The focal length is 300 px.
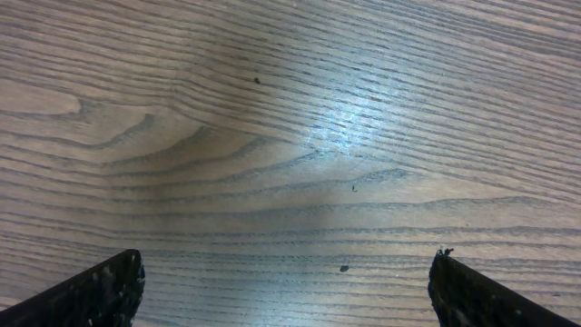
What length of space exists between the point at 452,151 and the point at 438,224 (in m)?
0.045

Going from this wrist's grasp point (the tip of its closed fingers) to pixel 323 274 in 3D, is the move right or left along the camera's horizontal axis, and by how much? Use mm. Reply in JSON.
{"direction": "right", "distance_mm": 21}

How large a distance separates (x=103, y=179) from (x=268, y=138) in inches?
3.81

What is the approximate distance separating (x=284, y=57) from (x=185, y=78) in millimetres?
56

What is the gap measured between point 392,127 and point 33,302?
0.539 feet

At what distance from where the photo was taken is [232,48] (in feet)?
0.527

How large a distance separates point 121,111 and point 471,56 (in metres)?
0.200

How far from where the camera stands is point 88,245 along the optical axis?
17.1cm

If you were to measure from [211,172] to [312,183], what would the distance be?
0.059 meters

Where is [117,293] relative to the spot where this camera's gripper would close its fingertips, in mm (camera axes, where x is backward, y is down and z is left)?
(14, 2, 47)

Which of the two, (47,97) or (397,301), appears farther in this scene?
(397,301)

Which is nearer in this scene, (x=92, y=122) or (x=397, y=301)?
(x=92, y=122)

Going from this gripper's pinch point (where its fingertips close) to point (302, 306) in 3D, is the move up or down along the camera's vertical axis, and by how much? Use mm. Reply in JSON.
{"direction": "down", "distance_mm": 54}

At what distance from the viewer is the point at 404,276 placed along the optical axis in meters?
0.182

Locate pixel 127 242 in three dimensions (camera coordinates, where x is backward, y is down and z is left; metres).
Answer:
(-0.172, 0.046, 0.096)

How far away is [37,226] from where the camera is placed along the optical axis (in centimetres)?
16.8

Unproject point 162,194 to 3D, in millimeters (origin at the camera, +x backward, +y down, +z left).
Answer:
(-169, 18, 74)

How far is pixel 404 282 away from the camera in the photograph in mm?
183

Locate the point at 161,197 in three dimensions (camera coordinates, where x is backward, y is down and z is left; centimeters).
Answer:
(-16.9, 1.9, 7.5)

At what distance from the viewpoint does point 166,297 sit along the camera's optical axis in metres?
0.177

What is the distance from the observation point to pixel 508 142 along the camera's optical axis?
0.174 m

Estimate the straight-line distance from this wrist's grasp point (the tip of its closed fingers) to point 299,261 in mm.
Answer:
86

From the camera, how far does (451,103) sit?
170mm

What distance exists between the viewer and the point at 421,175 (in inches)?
6.87
